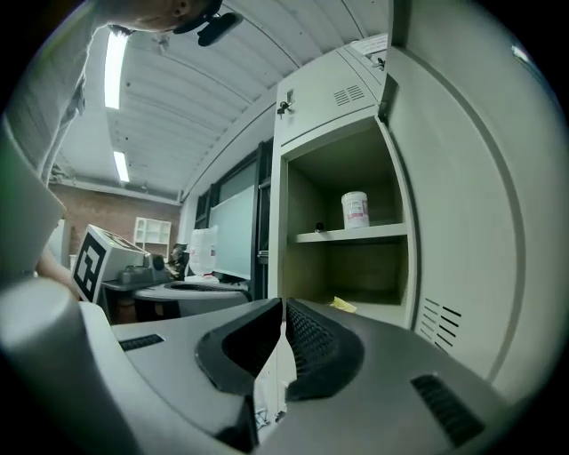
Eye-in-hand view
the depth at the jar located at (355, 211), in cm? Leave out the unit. 25.3
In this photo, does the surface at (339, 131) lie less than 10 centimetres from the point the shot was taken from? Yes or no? No.
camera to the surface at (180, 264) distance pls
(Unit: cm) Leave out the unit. 208.3
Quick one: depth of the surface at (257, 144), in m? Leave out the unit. 1.777
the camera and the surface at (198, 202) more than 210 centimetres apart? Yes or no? Yes.
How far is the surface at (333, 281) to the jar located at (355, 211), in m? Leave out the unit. 0.447
